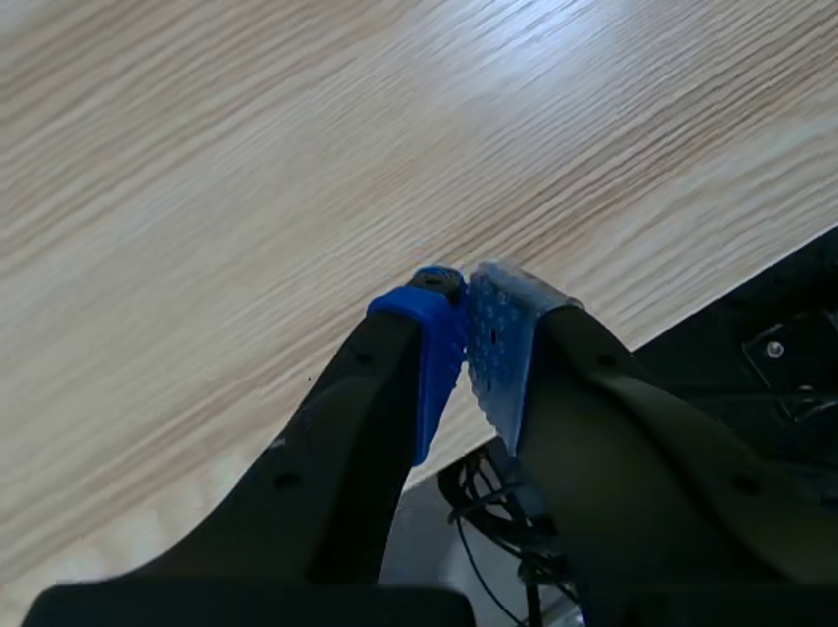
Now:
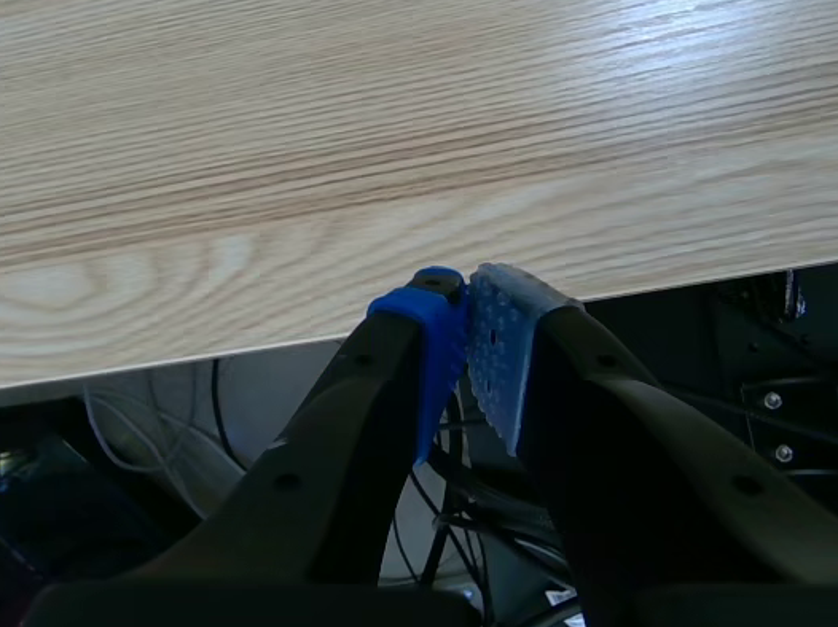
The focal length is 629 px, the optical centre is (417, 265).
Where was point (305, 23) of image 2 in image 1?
[212, 238]
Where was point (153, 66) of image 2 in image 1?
[89, 331]
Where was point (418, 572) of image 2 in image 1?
[522, 619]
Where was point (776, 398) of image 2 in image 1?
[777, 346]
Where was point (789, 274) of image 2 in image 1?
hidden
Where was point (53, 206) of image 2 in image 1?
[46, 499]
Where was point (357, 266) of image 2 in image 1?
hidden
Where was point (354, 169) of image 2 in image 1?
[310, 356]
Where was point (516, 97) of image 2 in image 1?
[429, 233]
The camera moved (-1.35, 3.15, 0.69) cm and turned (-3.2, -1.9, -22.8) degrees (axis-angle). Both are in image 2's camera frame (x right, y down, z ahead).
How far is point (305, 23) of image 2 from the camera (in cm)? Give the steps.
Same point in image 1: (212, 238)
Lens distortion: small
Without the rotation = (212, 238) rotated by (3.2, 1.9, 22.8) degrees = (266, 131)
Parallax in y = 131 - 23 = 108 px
Pixels from centre = 131 - 265 = -134 px
Depth = (focal length * move down - pixels from centre * move ahead) / parallax = (629 * 3.15 - (-134) * 0.69) / 108 = (1981.35 - (-92.46)) / 108 = 2073.81 / 108 = 19.2 cm
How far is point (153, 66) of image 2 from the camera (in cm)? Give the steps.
Same point in image 1: (89, 331)
Lens distortion: small
Without the rotation = (89, 331) rotated by (3.2, 1.9, 22.8) degrees = (121, 170)
Parallax in y = 170 - 66 = 104 px
Pixels from centre = 170 - 265 = -95 px
Depth = (focal length * move down - pixels from centre * move ahead) / parallax = (629 * 3.15 - (-95) * 0.69) / 104 = (1981.35 - (-65.55)) / 104 = 2046.9 / 104 = 19.7 cm
